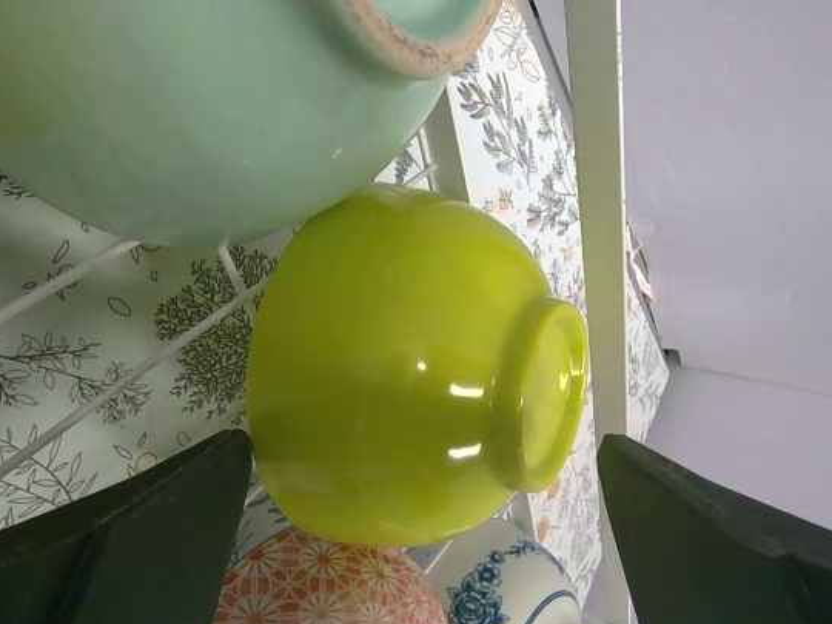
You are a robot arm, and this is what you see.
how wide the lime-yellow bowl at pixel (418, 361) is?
roughly 0.088 m
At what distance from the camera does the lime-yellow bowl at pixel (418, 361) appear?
roughly 0.131 m
